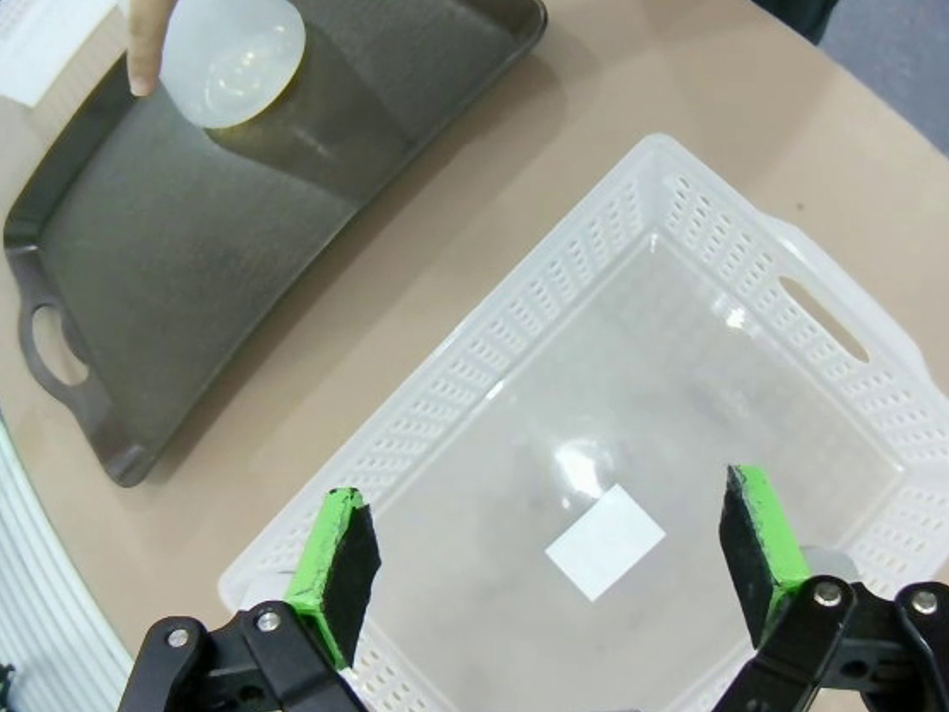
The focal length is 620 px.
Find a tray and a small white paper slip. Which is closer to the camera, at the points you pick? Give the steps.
Tray: pixel (163, 233), depth: about 36.4 cm
Small white paper slip: pixel (607, 541), depth: about 30.0 cm
Compare the depths: 30.0 < 36.4
Answer: small white paper slip
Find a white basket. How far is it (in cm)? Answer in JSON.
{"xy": [664, 262], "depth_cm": 31.3}
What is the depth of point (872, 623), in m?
0.085
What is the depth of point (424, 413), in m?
0.279
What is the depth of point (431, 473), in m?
0.317
